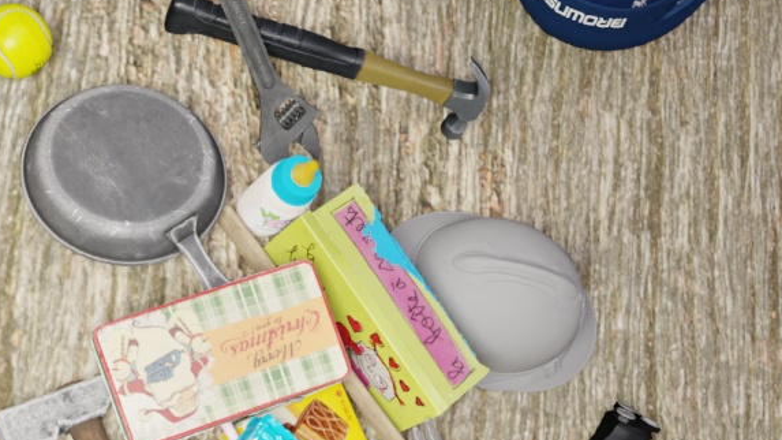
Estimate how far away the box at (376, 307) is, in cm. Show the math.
Opposite edges: (306, 212), (450, 407)
True size ≈ 22.8 cm
Size in pixels = sqrt((450 - 306)^2 + (407 - 212)^2) = 242 px
Focal length ≈ 1250 px
Distance = focal length * true size / size in pixels = 1250 * 22.8 / 242 = 117.8 cm
